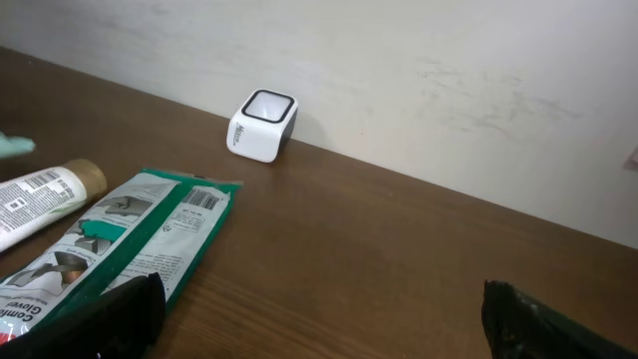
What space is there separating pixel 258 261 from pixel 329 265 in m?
0.079

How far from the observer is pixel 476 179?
596mm

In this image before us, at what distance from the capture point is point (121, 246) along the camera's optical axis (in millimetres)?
302

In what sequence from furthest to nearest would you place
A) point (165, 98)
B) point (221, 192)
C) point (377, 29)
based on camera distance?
point (165, 98) → point (377, 29) → point (221, 192)

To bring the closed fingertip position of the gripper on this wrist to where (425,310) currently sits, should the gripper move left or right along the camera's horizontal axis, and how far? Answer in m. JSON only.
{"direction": "right", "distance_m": 0.114}

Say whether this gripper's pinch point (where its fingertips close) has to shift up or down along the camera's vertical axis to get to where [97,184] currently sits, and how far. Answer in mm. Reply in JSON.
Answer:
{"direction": "up", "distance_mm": 27}

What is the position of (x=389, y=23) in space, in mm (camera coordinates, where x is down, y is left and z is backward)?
(-256, -121, -532)

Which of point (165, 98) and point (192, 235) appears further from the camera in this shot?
point (165, 98)

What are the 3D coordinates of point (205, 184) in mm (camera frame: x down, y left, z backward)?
(9, 143, -421)

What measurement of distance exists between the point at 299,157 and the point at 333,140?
88 mm

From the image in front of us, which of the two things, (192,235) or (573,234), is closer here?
(192,235)

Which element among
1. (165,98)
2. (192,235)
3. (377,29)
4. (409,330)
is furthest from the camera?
(165,98)

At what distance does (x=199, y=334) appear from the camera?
262 mm

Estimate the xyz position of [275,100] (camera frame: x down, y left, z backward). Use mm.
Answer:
(-140, 72, -579)

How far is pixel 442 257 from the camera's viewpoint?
422 millimetres

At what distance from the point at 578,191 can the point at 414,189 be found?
0.915 ft

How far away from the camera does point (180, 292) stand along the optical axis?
292 millimetres

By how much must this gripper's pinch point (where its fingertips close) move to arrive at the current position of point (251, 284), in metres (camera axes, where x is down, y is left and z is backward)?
(0.069, 0.063, -0.222)

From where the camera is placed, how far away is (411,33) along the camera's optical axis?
52.9 centimetres

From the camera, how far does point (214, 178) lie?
1.558ft

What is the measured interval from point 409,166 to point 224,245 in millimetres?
397

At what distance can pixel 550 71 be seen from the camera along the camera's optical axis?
19.43 inches

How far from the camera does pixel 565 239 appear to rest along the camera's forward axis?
0.537 meters

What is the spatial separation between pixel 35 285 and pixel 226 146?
0.358m

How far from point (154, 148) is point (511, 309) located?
0.538 m

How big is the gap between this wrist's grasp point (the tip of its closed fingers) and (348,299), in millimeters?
249
